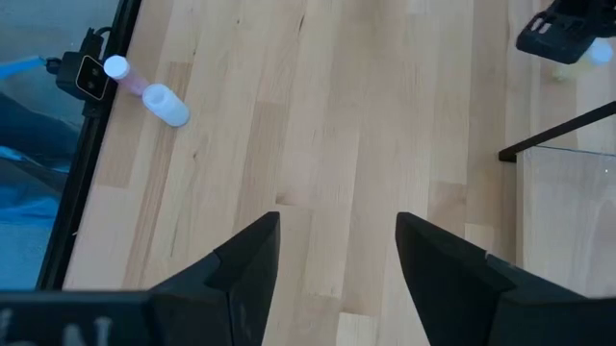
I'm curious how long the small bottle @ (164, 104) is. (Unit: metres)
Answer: Around 0.061 m long.
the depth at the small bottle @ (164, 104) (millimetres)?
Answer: About 354 mm from the camera.
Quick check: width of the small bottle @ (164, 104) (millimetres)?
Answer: Probably around 31 mm.
